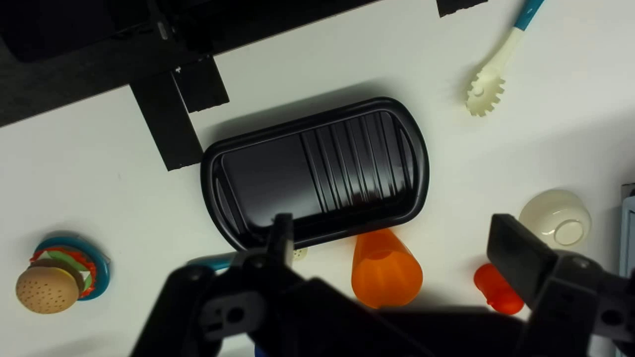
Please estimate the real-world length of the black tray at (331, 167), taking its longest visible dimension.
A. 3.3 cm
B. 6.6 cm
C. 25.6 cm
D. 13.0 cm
C

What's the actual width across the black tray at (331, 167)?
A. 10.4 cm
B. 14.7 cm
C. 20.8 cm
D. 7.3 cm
B

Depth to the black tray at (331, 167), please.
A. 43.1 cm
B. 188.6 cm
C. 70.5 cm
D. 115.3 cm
A

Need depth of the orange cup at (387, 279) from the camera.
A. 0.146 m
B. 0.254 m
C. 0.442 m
C

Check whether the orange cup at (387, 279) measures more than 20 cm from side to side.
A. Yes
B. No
B

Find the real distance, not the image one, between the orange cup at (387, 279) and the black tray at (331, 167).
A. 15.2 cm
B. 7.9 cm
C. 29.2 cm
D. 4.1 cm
A

